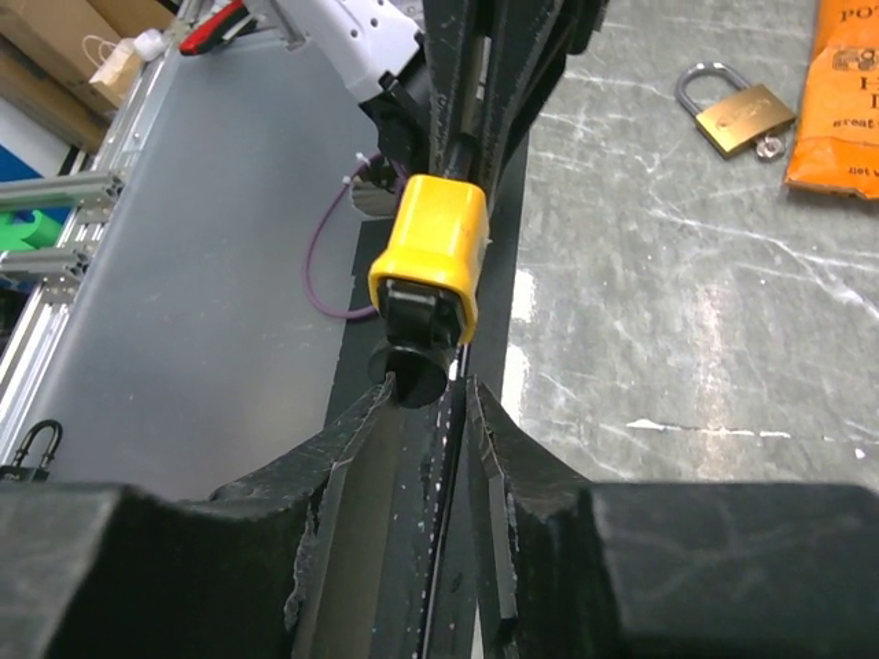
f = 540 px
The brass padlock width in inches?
About 2.8 inches.
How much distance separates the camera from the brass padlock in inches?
About 19.0 inches.
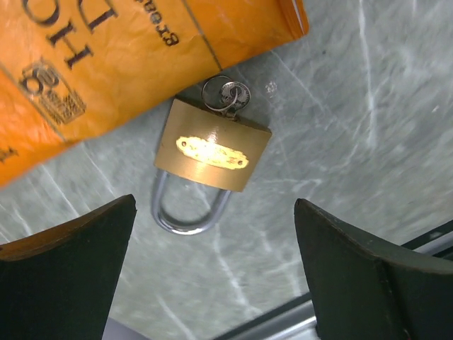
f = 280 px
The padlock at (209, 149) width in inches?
About 2.5 inches.
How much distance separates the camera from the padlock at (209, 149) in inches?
About 7.1 inches.
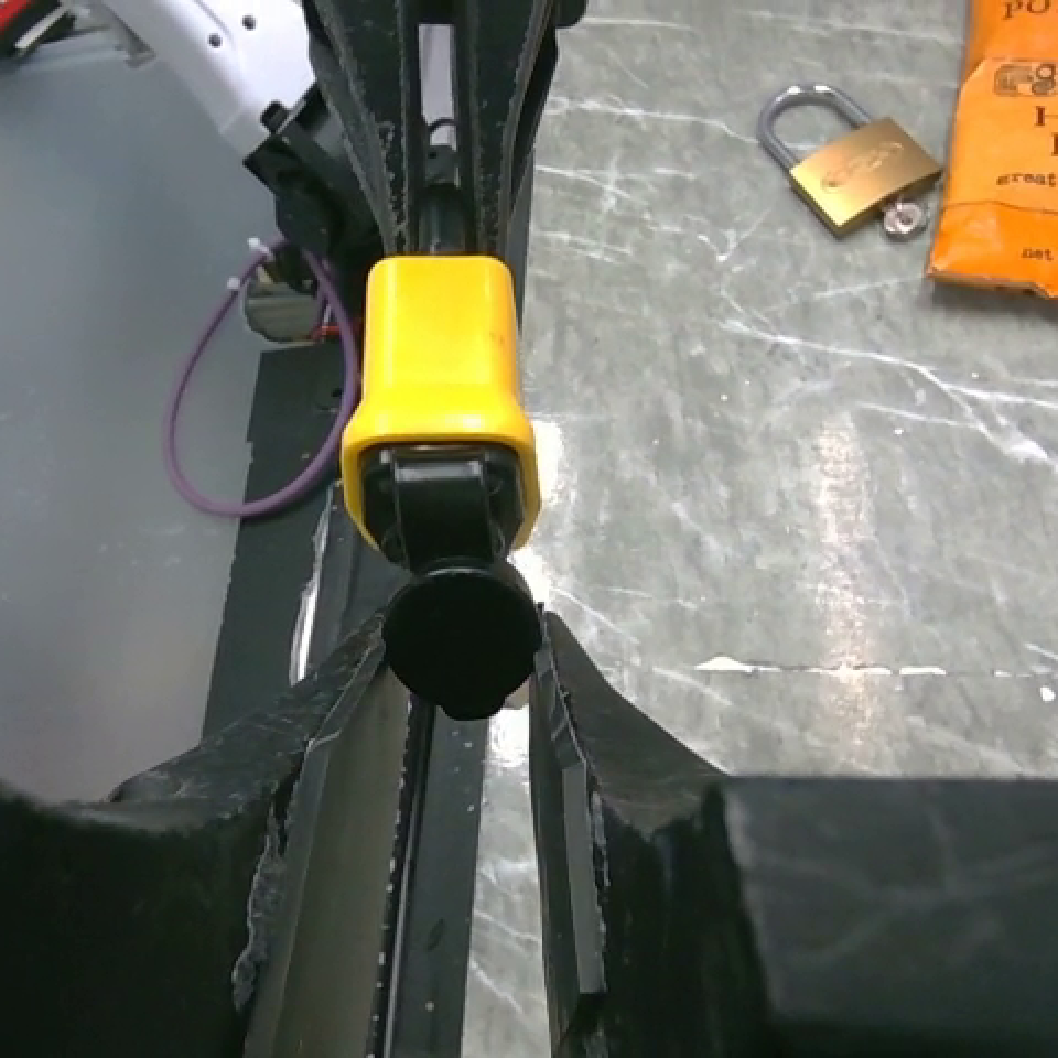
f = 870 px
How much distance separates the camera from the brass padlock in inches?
About 19.3 inches.
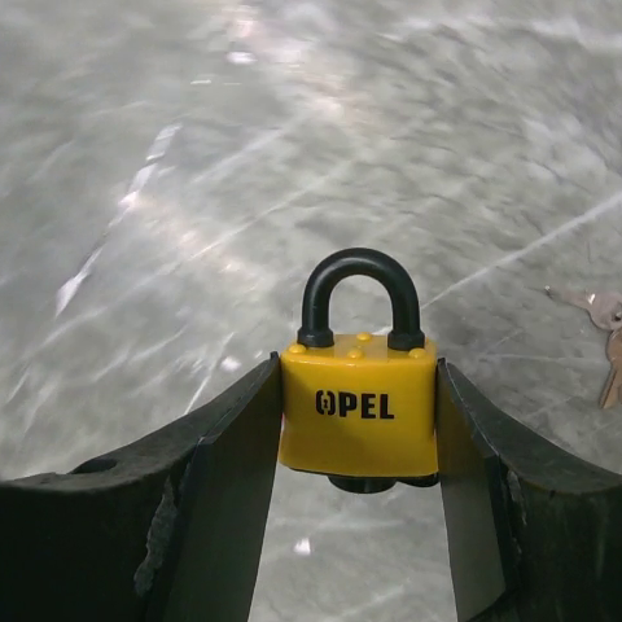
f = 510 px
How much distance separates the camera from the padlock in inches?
About 5.4 inches.
